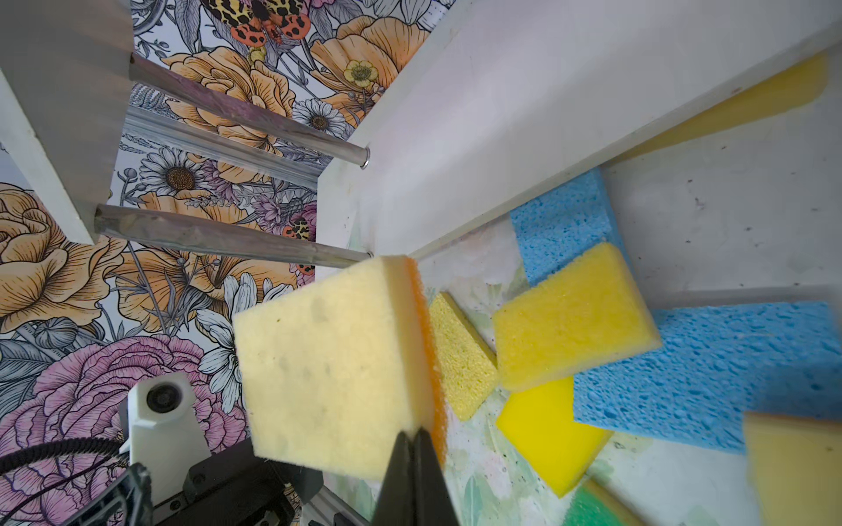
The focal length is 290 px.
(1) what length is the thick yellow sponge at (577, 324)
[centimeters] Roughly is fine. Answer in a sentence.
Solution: I make the thick yellow sponge at (577, 324) about 11 cm.
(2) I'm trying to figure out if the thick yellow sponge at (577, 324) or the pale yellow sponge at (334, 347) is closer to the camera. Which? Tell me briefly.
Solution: Going with the pale yellow sponge.
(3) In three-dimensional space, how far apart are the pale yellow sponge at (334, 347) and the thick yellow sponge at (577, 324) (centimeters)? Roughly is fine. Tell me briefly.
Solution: Just about 17 cm.
